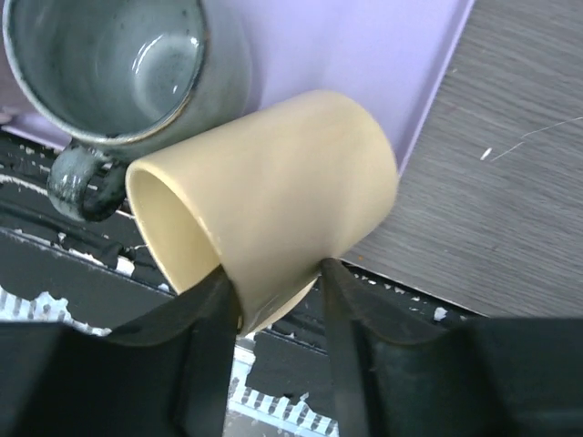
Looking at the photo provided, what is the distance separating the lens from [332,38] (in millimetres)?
211

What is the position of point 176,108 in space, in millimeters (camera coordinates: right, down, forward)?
(-44, -45, 142)

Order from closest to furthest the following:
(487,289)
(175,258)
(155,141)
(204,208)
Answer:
(204,208)
(155,141)
(175,258)
(487,289)

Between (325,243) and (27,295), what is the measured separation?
23.2cm

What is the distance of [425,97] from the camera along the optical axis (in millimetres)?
209

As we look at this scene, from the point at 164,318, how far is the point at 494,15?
23.9 centimetres

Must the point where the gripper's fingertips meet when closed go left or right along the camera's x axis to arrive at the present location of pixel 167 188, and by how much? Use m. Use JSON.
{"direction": "left", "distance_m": 0.052}

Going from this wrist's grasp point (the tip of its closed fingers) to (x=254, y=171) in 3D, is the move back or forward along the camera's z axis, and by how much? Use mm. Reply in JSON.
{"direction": "back", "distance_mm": 20}

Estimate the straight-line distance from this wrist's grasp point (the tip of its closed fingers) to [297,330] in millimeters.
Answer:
110

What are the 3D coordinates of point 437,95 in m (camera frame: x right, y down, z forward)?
(0.091, -0.077, 0.214)

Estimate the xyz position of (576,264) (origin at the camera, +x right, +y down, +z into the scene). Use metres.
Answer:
(0.185, 0.027, 0.226)

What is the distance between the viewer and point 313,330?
24.4 centimetres

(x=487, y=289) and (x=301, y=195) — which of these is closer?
(x=301, y=195)

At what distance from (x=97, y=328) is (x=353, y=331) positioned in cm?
23.8

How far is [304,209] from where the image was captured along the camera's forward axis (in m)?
0.136

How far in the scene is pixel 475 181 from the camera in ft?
0.726

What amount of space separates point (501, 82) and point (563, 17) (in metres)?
0.046

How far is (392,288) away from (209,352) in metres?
0.176

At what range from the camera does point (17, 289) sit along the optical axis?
253mm

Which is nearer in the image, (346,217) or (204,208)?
(204,208)

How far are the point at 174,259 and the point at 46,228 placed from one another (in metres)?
0.132

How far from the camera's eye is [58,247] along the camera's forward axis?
0.246 m

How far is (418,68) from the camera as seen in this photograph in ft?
0.687

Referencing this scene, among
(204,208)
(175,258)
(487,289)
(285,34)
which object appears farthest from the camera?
(487,289)

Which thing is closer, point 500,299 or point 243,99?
point 243,99

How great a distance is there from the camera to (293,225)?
13.3 centimetres

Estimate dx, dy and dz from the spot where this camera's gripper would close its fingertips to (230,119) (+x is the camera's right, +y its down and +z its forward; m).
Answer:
(-0.027, -0.070, 0.033)
